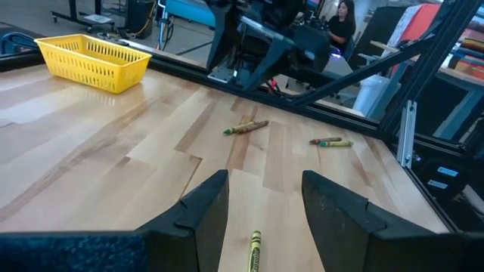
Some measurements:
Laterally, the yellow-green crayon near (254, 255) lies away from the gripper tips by 0.1 centimeters left.
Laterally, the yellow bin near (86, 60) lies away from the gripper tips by 26.8 centimeters left.
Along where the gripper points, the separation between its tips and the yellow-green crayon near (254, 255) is 7.6 centimeters.
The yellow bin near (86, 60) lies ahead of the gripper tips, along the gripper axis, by 31.7 centimeters.
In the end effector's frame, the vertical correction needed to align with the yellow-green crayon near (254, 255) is 12.2 centimeters down.
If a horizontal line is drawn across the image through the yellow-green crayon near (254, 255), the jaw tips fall above it.
